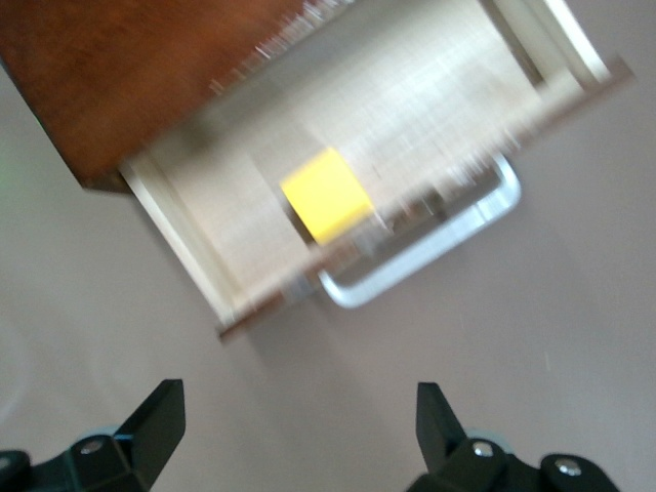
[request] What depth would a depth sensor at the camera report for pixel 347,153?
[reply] 328 mm
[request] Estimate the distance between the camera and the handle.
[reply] 301 mm
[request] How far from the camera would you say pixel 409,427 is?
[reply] 460 mm
